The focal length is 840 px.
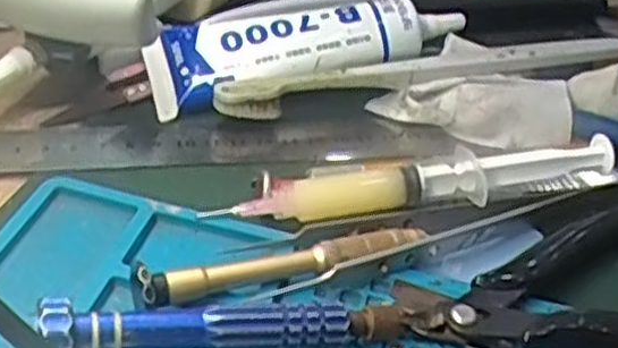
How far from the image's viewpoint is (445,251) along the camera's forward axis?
10.75 inches

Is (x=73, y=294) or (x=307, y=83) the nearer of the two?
(x=73, y=294)

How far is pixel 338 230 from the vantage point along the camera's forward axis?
0.270m

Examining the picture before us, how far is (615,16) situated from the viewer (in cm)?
44.2

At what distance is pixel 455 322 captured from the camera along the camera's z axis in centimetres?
23.9

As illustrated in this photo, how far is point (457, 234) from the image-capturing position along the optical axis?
10.72 inches

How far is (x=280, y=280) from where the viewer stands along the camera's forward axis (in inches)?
9.90

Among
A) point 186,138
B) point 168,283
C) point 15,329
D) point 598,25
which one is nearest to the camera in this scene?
point 15,329

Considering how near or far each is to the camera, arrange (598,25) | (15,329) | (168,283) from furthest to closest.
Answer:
(598,25) > (168,283) > (15,329)

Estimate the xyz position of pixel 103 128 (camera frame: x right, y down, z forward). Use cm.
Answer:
(-7.8, -1.7, 31.9)

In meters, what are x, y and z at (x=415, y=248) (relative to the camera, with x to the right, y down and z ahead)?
(0.033, 0.023, 0.262)

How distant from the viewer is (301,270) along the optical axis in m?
0.253

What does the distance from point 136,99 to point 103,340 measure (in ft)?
0.474

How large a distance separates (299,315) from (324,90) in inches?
5.04

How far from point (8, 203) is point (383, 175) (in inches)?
4.98

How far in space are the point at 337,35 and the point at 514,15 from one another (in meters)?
0.121

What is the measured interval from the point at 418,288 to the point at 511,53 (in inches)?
5.45

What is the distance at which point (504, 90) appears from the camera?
0.344m

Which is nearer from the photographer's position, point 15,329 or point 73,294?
point 15,329

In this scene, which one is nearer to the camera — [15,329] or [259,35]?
[15,329]

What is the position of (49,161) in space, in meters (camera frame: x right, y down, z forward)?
(-0.093, -0.004, 0.297)

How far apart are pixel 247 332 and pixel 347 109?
14.0cm

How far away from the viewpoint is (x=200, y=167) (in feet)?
1.003
